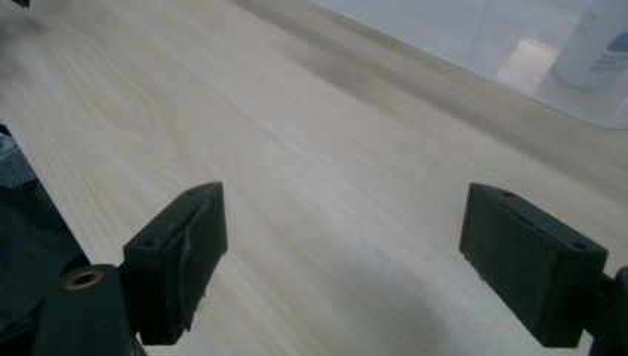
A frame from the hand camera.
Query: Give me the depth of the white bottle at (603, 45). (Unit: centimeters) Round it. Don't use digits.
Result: fifteen centimetres
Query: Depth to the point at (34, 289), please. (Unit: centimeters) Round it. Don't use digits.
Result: twenty-two centimetres
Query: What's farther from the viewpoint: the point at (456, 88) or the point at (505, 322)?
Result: the point at (456, 88)
